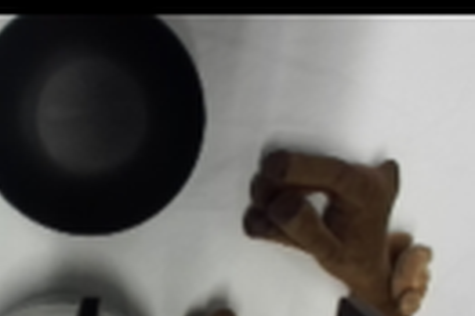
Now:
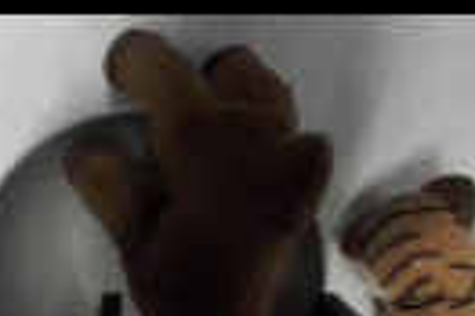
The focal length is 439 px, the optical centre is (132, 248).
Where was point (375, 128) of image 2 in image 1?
[191, 276]
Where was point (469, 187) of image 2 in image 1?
out of view
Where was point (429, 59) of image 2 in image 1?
[214, 239]
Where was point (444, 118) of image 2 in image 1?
[227, 267]
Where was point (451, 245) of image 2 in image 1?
out of view
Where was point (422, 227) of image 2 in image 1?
out of view
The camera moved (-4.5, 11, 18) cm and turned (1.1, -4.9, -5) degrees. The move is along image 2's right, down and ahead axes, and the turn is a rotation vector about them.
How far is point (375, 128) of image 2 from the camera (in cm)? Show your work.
Match in image 1: (191, 276)
Lens distortion: small
With the camera's turn undone = (191, 276) rotated by (-1.1, 4.9, 5) degrees = (227, 292)
Parallax in y = 292 - 128 = 164 px
Pixels from centre = 292 - 248 = 44 px
Depth = (focal length × move down - pixels from centre × move ahead) / parallax = (439 × 11 - 44 × 18) / 164 = (4829 - 792) / 164 = 4037 / 164 = 24.6 cm
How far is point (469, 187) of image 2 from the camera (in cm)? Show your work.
Match in image 1: out of view, so can't triangulate
Depth by eye ≈ 21.2 cm
